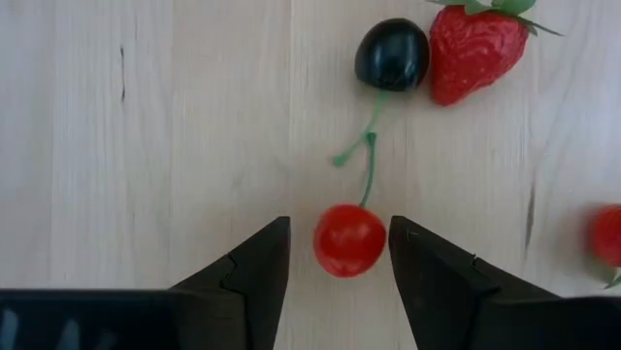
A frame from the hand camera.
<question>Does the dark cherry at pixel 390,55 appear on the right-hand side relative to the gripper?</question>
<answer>yes</answer>
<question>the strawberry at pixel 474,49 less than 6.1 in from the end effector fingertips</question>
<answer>yes</answer>
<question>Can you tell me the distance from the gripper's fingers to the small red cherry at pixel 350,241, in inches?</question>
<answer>about 0.2 in</answer>
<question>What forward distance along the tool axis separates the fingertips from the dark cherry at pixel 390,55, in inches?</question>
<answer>about 0.7 in</answer>
